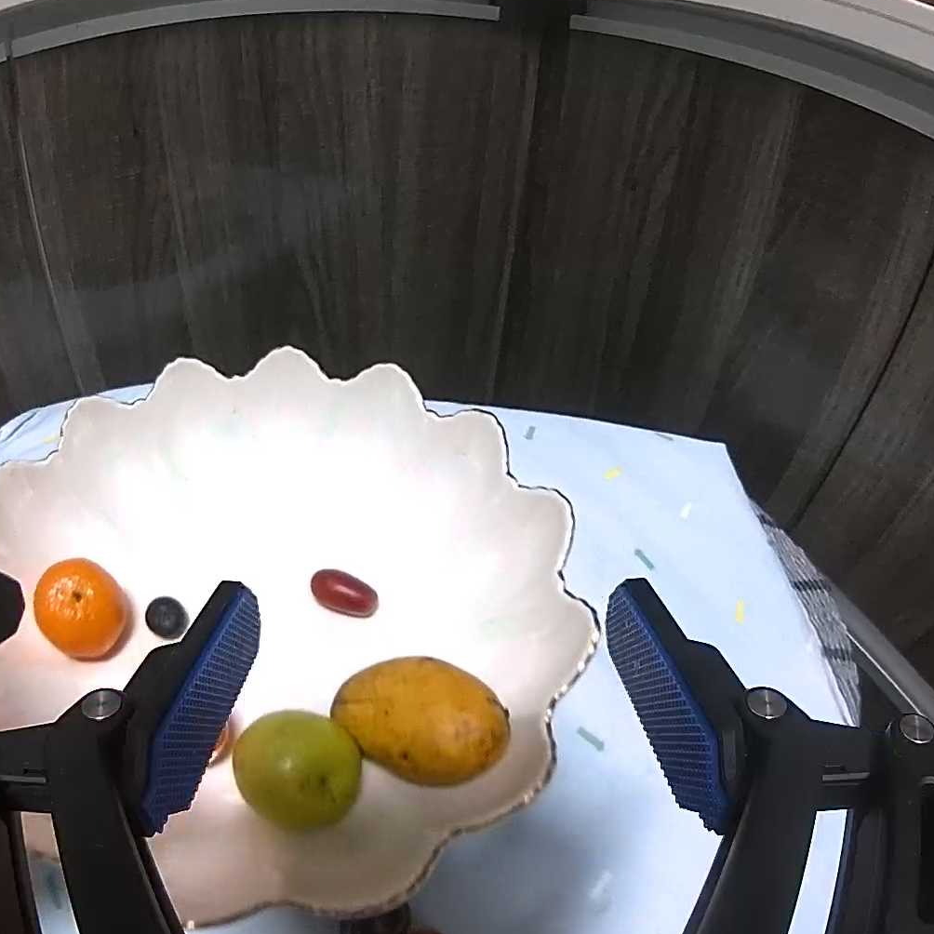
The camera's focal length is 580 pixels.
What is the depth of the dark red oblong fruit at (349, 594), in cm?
27.0
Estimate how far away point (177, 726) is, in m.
0.072
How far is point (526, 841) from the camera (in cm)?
18.7
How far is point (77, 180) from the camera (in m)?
0.322
